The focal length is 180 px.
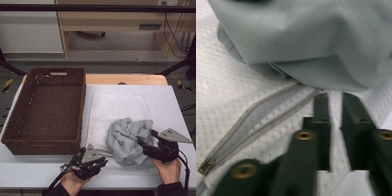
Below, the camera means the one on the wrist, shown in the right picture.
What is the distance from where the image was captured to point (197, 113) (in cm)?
15.9

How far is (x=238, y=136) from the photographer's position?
0.475ft

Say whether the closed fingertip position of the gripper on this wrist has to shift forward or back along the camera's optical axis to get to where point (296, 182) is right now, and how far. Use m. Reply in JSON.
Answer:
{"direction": "back", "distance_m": 0.061}

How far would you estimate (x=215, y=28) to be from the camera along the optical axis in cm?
22.1

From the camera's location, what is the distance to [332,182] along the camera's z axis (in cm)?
12.5

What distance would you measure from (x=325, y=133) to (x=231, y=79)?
0.425 feet

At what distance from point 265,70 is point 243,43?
0.053 meters

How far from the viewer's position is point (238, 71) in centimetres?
18.4

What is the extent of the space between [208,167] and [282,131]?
0.184ft

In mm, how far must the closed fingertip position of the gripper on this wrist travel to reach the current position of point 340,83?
57

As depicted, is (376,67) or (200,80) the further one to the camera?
(200,80)

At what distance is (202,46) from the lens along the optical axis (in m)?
0.204

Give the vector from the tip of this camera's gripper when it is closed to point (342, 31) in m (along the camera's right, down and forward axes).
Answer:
(0.010, -0.054, 0.008)

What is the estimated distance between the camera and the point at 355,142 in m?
0.073

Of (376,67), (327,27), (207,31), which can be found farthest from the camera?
(207,31)

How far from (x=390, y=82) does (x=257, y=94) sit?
0.131 m

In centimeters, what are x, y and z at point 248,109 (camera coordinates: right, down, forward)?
(-3.8, 1.0, 15.8)

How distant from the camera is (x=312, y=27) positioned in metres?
0.120

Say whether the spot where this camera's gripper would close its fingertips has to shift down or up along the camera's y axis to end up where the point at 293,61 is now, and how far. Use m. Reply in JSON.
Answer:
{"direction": "up", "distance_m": 0.037}

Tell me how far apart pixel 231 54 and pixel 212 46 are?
0.081ft

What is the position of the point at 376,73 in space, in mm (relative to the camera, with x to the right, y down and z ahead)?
(71, -21, 146)

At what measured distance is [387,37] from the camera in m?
0.128

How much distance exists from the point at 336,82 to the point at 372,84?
0.118ft

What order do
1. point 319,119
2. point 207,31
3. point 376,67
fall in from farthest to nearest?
1. point 207,31
2. point 376,67
3. point 319,119

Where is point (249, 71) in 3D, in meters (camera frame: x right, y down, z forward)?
(-0.044, -0.026, 0.184)

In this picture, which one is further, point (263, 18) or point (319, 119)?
point (263, 18)
